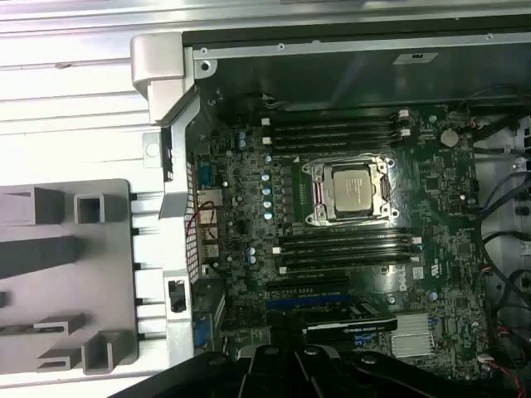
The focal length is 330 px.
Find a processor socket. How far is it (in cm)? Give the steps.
Position in the image: (351, 190)
Edge pixels: (312, 193), (390, 188)
Size in the image = sqrt((390 - 312)^2 + (193 - 188)^2) = 78 px
Physical size ≈ 8.5 cm
Depth = focal length * physical size / size in the image = 330 * 8.5 / 78 = 36.0 cm
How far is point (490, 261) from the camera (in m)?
0.351
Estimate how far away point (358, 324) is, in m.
0.285
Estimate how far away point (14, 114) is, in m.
0.375
